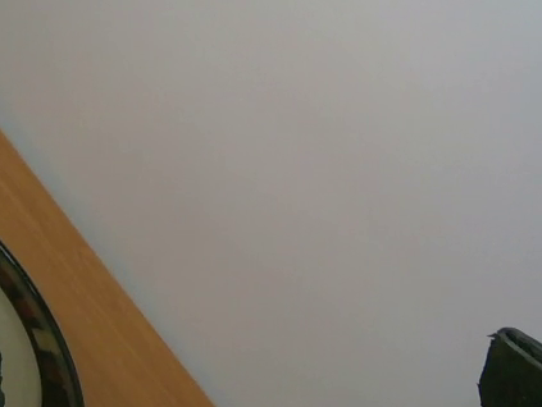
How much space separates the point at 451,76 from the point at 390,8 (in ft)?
0.278

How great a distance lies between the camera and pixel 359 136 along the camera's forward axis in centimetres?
50.2

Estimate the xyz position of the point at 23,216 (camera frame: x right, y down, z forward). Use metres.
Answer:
(-0.269, 0.015, 0.529)

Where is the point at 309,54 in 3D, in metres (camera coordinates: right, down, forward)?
(0.037, -0.146, 0.487)

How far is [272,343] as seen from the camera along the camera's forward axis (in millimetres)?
590

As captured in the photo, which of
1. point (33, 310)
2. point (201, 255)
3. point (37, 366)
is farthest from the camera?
point (201, 255)

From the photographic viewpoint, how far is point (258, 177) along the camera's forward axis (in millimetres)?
535

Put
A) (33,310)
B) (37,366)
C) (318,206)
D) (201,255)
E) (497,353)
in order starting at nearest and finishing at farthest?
(497,353) → (33,310) → (37,366) → (318,206) → (201,255)

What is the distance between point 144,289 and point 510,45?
0.467 m

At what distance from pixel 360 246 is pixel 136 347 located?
273 mm

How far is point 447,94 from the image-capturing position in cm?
47.4

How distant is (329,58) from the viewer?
0.485 meters

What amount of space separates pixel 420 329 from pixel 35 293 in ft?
1.444

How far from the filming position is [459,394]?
1.848 feet

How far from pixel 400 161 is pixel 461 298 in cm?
15.6

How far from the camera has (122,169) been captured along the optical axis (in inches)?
22.23

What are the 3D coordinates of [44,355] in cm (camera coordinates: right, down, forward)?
(-10.4, 7.0, 22.7)

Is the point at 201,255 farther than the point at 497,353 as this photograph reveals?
Yes

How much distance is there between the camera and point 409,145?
49.5 centimetres

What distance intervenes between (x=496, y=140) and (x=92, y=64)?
42.1cm

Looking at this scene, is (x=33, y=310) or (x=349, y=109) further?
(x=349, y=109)

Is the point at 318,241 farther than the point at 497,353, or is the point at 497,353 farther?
the point at 318,241

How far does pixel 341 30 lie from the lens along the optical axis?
1.558 ft
